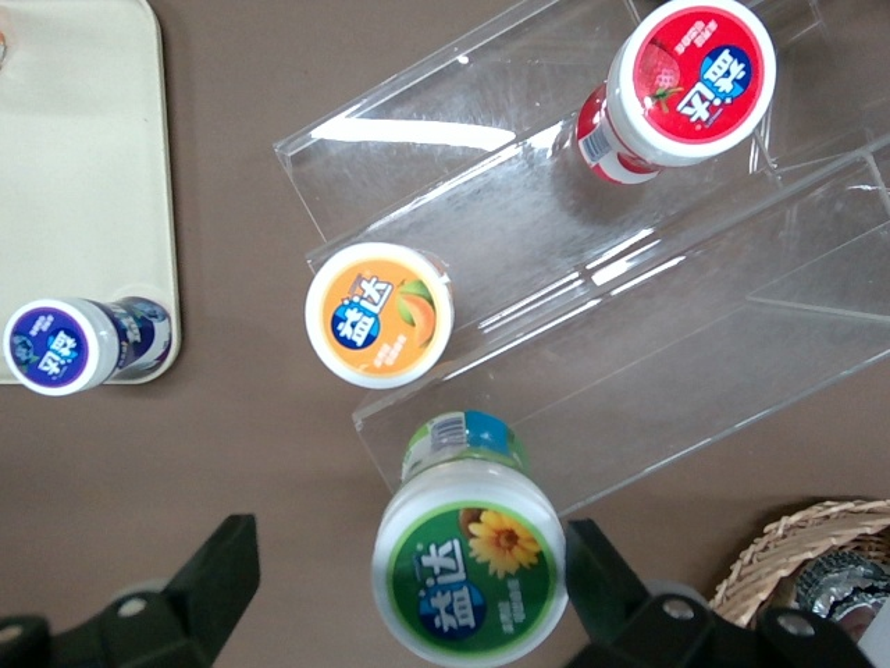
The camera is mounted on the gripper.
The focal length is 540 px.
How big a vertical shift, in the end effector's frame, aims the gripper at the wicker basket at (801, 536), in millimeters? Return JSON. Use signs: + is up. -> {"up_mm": -96}
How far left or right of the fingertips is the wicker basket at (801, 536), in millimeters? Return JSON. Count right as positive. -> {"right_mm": 229}
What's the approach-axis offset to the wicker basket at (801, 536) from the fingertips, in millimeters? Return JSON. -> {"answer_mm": 169}
